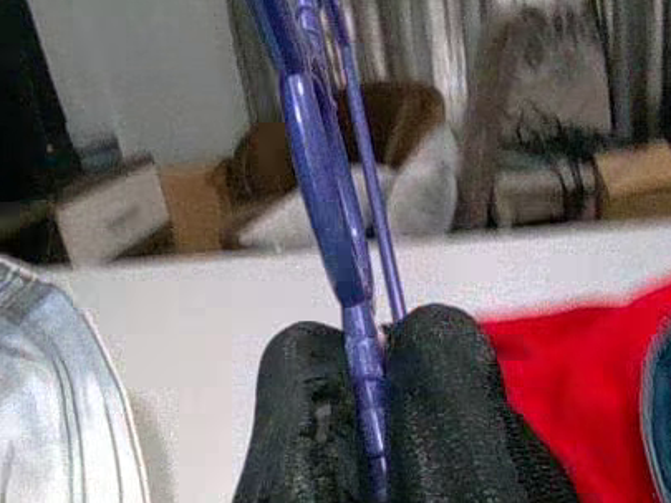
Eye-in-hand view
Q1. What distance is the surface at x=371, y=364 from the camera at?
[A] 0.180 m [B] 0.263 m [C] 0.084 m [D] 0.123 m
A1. C

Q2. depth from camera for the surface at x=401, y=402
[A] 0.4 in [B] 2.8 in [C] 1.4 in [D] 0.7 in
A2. B

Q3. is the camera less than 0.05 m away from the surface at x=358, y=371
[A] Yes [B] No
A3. B

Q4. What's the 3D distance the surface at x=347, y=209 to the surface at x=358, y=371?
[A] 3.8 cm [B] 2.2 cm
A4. B

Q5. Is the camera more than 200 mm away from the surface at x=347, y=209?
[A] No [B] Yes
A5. A

